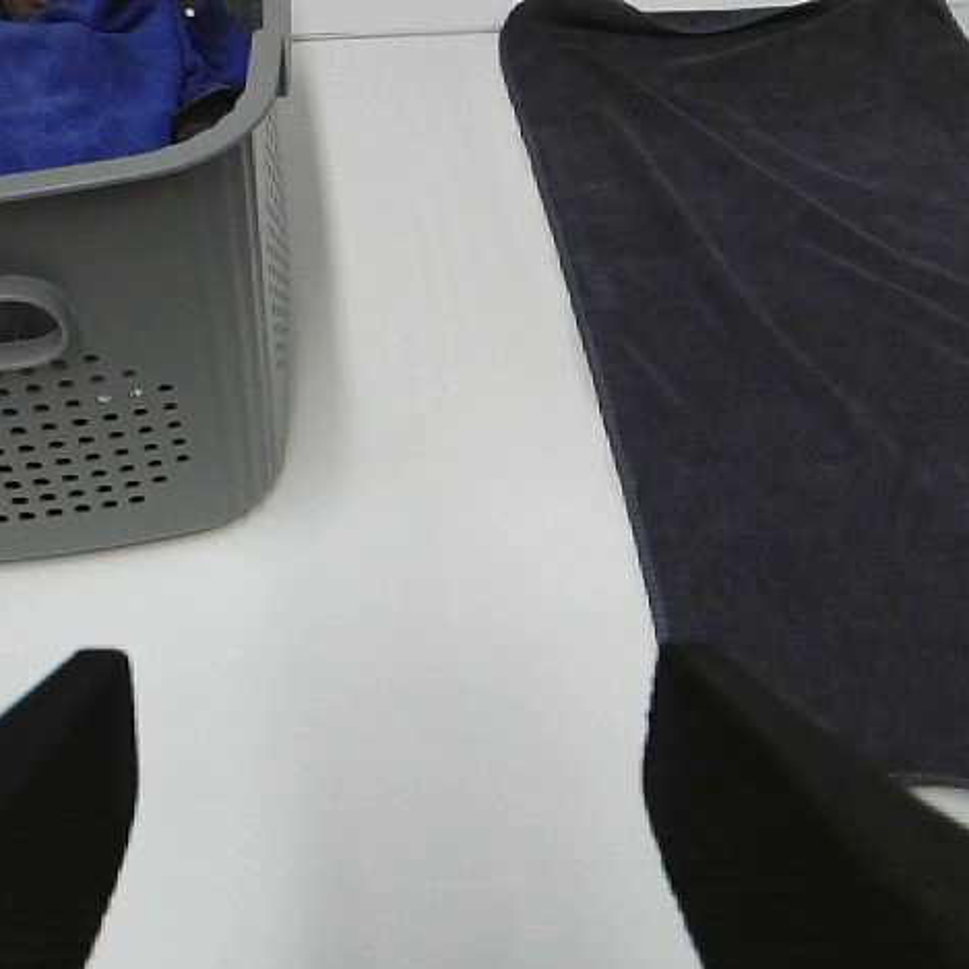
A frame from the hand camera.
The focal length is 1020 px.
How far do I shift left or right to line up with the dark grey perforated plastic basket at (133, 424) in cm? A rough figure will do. left by 9 cm
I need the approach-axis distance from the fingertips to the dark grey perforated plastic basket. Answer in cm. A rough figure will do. about 24 cm
